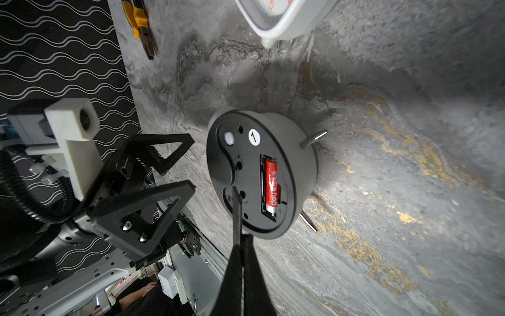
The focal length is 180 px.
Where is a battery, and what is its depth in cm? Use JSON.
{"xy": [271, 165], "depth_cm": 14.1}
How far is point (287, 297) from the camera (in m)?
0.263
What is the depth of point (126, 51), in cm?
50.7
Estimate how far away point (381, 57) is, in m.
0.113
